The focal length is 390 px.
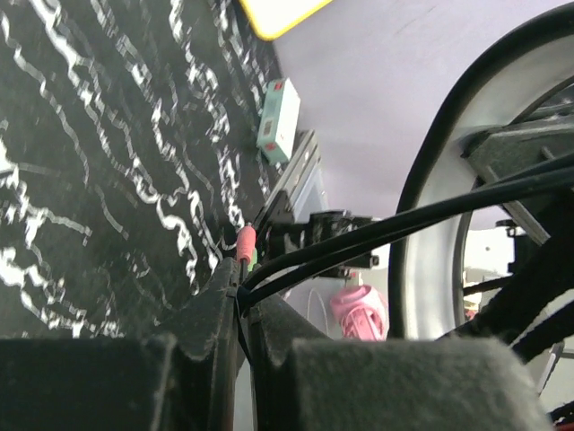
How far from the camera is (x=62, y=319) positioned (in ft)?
0.856

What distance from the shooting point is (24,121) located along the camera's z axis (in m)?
0.240

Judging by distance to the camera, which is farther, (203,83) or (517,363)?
(203,83)

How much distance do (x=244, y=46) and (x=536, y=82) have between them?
44.7 cm

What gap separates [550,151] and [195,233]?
324 mm

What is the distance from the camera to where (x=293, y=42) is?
2.175 ft

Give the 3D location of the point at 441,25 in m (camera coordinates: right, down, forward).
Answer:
(0.227, -0.281, 0.598)

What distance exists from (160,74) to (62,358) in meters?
0.384

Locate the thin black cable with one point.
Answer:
(413, 219)

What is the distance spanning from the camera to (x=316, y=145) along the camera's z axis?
2.604 ft

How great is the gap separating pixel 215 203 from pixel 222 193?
21 mm

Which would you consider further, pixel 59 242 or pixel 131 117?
pixel 131 117

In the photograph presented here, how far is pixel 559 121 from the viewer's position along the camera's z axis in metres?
0.171

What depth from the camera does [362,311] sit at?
31.74 inches

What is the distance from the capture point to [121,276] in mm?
314

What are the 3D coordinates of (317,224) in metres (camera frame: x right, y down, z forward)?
(0.039, 0.011, 0.517)

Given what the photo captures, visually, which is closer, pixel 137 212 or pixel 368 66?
pixel 137 212

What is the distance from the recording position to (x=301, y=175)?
72.7 cm
